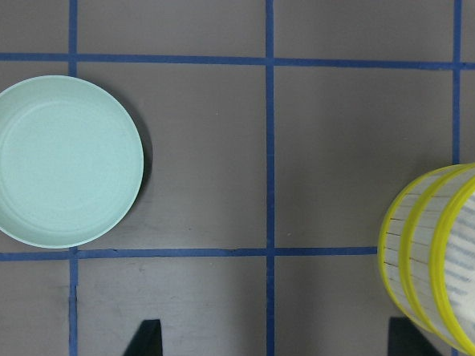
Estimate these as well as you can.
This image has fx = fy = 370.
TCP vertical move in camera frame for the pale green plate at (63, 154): up
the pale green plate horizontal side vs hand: left
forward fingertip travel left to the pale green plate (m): 0.298
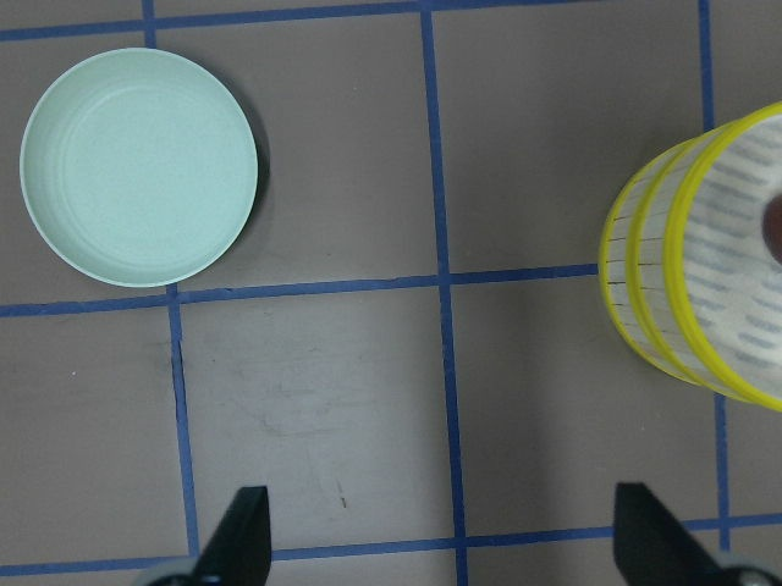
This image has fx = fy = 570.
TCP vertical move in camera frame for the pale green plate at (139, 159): up
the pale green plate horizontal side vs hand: left
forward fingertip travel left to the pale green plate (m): 0.349
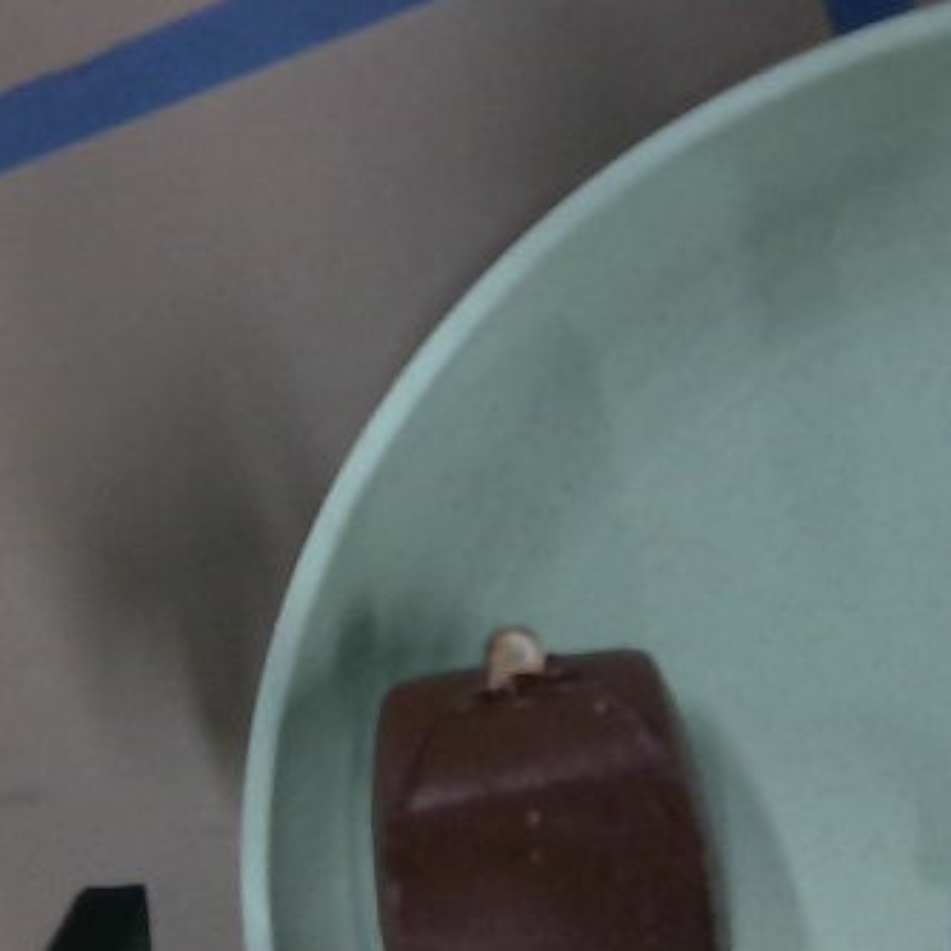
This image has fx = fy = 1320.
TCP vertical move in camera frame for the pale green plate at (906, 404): up
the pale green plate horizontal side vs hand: right
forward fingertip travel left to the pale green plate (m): 0.005
